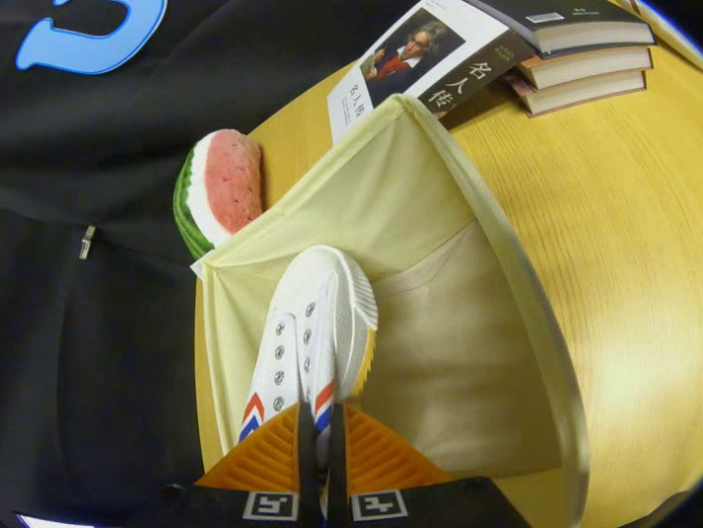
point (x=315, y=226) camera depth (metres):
0.213
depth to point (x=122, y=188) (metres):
0.695
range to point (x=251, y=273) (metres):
0.256
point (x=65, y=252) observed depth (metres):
0.677
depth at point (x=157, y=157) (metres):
0.651
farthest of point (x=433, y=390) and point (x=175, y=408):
point (x=175, y=408)
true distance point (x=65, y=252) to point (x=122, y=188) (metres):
0.295
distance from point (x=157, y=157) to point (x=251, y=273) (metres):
0.636
